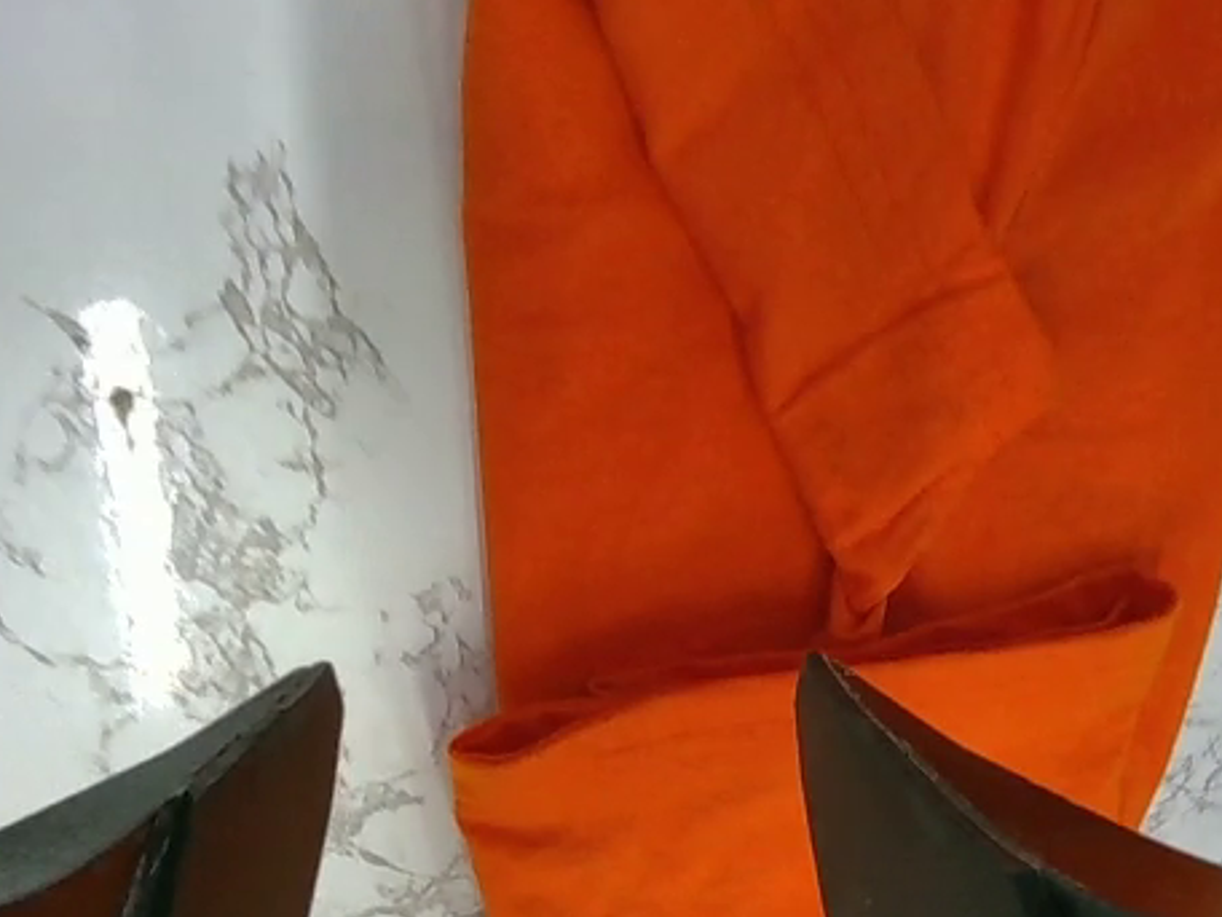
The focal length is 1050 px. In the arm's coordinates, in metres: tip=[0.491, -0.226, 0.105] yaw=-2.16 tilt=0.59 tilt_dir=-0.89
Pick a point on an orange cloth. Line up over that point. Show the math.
Orange cloth: at (891, 223)
Going straight down, the gripper lands at: (493, 523)
Gap right in the picture ≈ 0.079 m
Gap up in the picture ≈ 0.060 m
Picture right, in the arm's axes = (cos(yaw), sin(yaw)) = (cos(-2.16), sin(-2.16)) = (-0.556, -0.831)
Picture up, in the arm's axes = (-sin(yaw), cos(yaw)) = (0.831, -0.556)
Move = gap right × picture right + gap up × picture up = 0.079 × (-0.556, -0.831) + 0.060 × (0.831, -0.556) = (0.006, -0.099) m
Goal = tip + move = (0.491, -0.226) + (0.006, -0.099) = (0.497, -0.325) m
Length of the move = √(0.006² + (-0.099)²) = 0.099 m
Lined up to begin with (within 0.02 m)? 0.099 ≥ 0.02, so no
